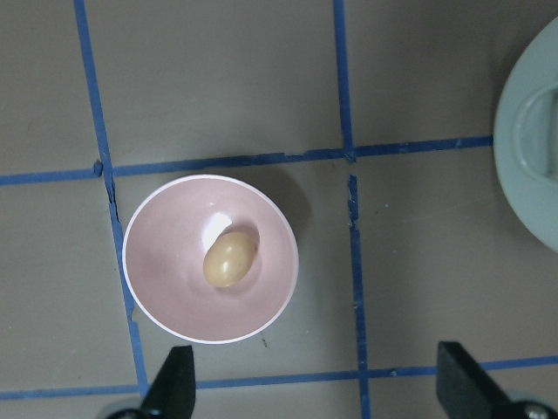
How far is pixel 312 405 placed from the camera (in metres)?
0.447

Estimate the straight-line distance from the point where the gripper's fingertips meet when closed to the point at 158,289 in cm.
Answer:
24.8

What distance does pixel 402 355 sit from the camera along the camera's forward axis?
0.434 metres

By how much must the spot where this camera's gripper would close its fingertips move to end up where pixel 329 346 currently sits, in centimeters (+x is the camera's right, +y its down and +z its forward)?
(3.8, 8.9, 27.3)

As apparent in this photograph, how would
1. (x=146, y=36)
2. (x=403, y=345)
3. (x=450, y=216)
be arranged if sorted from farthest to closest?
(x=403, y=345) > (x=450, y=216) > (x=146, y=36)

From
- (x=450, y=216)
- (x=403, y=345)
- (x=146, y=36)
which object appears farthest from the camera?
(x=403, y=345)

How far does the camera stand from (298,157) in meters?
0.396

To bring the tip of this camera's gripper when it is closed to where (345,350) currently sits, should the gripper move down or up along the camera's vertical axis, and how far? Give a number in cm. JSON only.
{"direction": "down", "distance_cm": 9.4}

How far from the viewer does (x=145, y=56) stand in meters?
0.379

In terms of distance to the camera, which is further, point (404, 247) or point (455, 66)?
point (404, 247)

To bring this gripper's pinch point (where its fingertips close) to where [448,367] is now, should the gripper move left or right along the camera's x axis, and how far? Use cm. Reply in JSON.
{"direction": "right", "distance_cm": 4.4}

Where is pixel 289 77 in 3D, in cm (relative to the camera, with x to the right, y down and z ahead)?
(0.6, -12.4, 38.1)

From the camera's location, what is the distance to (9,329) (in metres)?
0.435

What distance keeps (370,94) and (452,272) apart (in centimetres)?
19.9

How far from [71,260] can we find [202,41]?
0.850 feet

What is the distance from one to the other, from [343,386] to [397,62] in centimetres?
34.0

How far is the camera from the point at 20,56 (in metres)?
0.381

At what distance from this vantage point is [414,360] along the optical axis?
435 millimetres

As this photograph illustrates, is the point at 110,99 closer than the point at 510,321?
Yes

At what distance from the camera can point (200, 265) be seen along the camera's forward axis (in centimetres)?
40.9

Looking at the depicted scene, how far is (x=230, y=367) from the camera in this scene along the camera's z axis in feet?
1.446

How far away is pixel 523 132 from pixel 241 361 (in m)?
0.345

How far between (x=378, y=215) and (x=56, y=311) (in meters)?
0.355

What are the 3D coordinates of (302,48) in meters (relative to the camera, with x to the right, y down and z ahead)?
(0.019, -0.149, 0.376)

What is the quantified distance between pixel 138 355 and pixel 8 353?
144 mm

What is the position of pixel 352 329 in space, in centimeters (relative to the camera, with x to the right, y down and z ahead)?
(7.4, 12.9, 42.9)
